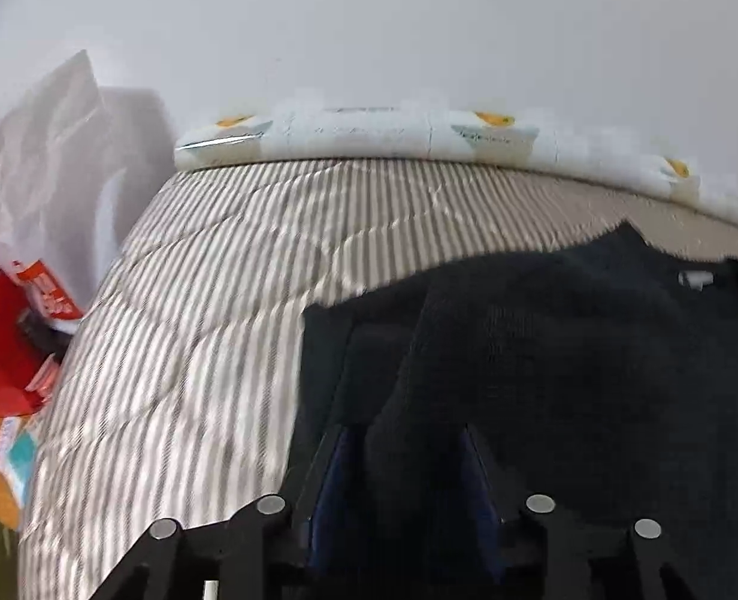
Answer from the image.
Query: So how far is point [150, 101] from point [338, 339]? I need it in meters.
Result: About 0.357 meters.
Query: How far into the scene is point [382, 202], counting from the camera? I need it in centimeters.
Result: About 27.5 centimeters.
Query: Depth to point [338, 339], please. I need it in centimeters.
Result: About 15.9 centimeters.
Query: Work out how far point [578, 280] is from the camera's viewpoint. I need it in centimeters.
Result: About 17.6 centimeters.
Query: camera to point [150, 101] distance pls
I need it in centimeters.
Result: About 30.4 centimeters.
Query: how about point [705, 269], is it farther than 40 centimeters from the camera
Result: No.
